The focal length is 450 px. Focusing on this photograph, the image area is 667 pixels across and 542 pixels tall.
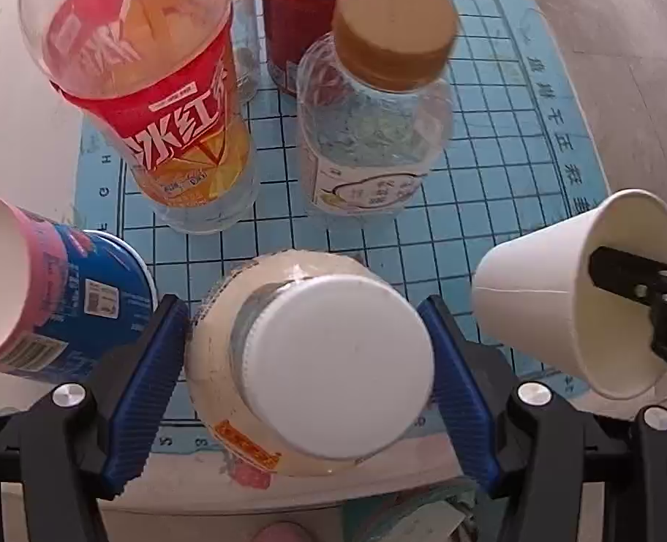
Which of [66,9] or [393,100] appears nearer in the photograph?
[66,9]

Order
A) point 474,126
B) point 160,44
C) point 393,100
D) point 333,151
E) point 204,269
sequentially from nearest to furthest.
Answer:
1. point 160,44
2. point 393,100
3. point 333,151
4. point 204,269
5. point 474,126

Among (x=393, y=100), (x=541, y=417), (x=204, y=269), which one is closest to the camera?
(x=541, y=417)

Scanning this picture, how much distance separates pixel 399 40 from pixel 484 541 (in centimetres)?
59.9

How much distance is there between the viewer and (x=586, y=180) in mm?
281

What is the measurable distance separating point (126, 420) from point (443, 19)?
13.5cm

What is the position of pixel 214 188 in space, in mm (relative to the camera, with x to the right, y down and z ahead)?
(-54, -37, 199)

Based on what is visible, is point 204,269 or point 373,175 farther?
point 204,269

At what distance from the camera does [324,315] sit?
7.6cm

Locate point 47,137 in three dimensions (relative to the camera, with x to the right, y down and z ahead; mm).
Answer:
(-195, -85, 253)

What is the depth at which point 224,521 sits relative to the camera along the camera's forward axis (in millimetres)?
627

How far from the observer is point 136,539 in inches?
23.71

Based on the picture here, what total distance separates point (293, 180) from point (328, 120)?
110 millimetres

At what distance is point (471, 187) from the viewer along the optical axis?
272 millimetres

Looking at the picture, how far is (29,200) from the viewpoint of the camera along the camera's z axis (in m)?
0.24

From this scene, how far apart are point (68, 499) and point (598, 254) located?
20.0 cm

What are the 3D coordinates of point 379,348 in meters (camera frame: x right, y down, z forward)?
(0.008, 0.014, 0.079)

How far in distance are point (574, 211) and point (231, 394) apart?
26.6cm

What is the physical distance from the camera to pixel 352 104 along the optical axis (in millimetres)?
145

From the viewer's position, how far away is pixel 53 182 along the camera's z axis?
248mm

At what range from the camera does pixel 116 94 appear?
0.11 meters

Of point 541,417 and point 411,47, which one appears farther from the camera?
point 411,47

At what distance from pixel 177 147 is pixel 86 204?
0.448ft
